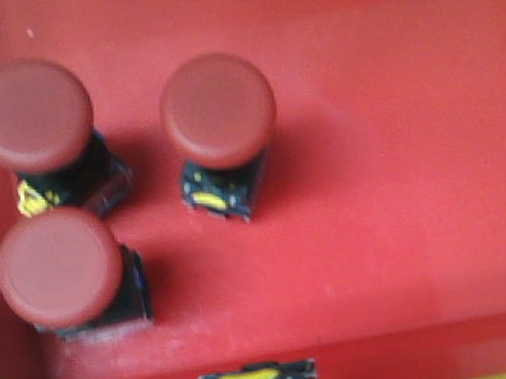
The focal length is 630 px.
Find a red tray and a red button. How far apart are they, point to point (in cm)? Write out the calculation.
Red tray: at (456, 224), depth ≈ 28.1 cm
Red button: at (58, 258), depth ≈ 19.8 cm
Difference in the image plane ≈ 15.3 cm
Depth difference = 28.1 - 19.8 = 8.3 cm
Total distance = √(difference in the image plane² + depth difference²) = √(15.3² + 8.3²) = 17.4 cm
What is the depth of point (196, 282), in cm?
27.4
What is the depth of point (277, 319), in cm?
27.2
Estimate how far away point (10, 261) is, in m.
0.20
